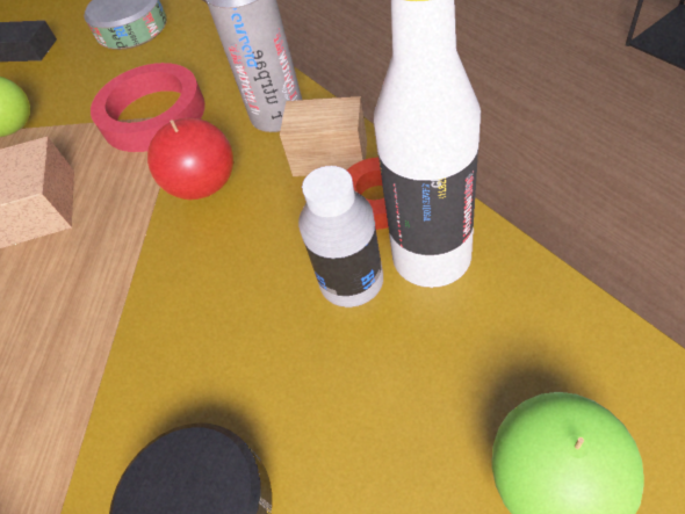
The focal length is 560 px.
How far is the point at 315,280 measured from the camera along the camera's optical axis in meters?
0.424

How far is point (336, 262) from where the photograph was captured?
36.0cm

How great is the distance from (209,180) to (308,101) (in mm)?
106

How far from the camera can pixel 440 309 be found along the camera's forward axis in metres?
0.394

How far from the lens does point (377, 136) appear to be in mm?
312

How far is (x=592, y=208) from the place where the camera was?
1343 mm

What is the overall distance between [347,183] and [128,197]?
259 millimetres

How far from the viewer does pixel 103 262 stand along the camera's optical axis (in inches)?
18.29

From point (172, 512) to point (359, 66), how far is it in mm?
1678

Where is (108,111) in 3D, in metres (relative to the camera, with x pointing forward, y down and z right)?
(0.553, -0.142, -0.228)

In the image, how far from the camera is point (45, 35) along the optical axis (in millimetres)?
661

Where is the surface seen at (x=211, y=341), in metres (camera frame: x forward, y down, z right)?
(0.407, 0.061, -0.094)

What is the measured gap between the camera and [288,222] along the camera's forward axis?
18.15 inches

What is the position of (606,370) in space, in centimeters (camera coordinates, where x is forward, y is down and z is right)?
(35.0, 7.3, 16.9)

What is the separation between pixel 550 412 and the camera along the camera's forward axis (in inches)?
10.95
